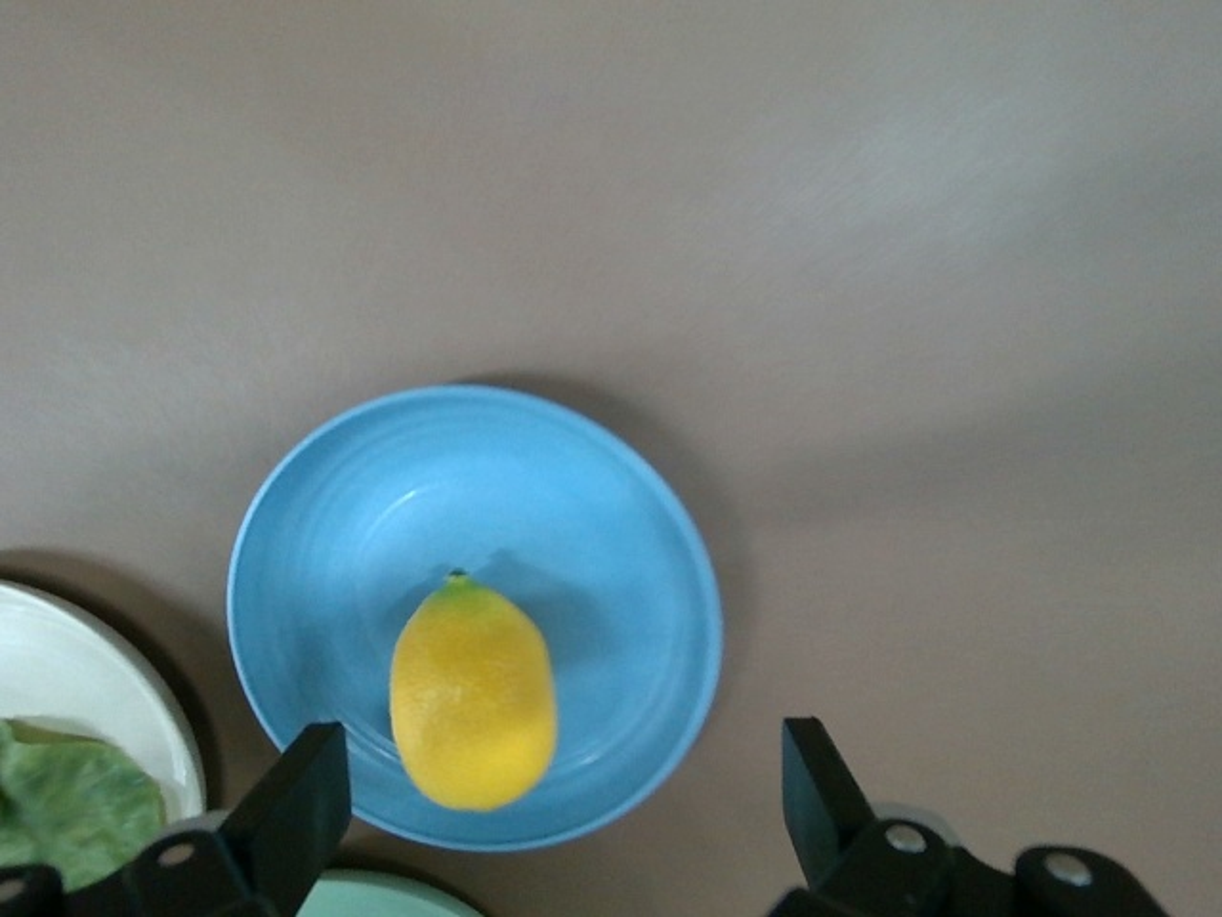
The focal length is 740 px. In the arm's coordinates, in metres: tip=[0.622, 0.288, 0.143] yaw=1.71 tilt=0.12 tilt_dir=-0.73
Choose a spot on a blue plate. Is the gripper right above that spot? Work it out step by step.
Blue plate: pixel (573, 497)
Going straight down, the gripper lands at: (614, 548)
Gap right in the image: about -0.016 m
Gap up in the image: about 0.020 m
Image right, in the arm's axes = (cos(yaw), sin(yaw)) = (cos(1.71), sin(1.71)) = (-0.139, 0.990)
Image up, in the arm's axes = (-sin(yaw), cos(yaw)) = (-0.990, -0.139)
Move = gap right * image right + gap up * image up = -0.016 * (-0.139, 0.990) + 0.020 * (-0.990, -0.139) = (-0.018, -0.019) m
New position = tip + move = (0.622, 0.288) + (-0.018, -0.019) = (0.604, 0.269) m
Length of the move = sqrt((-0.018)^2 + (-0.019)^2) = 0.026 m
Lined up (within 0.02 m)? 0.026 >= 0.02, so no
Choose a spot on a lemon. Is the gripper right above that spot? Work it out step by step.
Lemon: pixel (474, 692)
Going straight down, the gripper lands at: (614, 548)
Gap right in the image: about -0.046 m
Gap up in the image: about -0.038 m
Image right, in the arm's axes = (cos(yaw), sin(yaw)) = (cos(1.71), sin(1.71)) = (-0.139, 0.990)
Image up, in the arm's axes = (-sin(yaw), cos(yaw)) = (-0.990, -0.139)
Move = gap right * image right + gap up * image up = -0.046 * (-0.139, 0.990) + (-0.038) * (-0.990, -0.139) = (0.044, -0.040) m
New position = tip + move = (0.622, 0.288) + (0.044, -0.040) = (0.666, 0.248) m
Length of the move = sqrt(0.044^2 + (-0.040)^2) = 0.059 m
Lined up (within 0.02 m)? 0.059 >= 0.02, so no
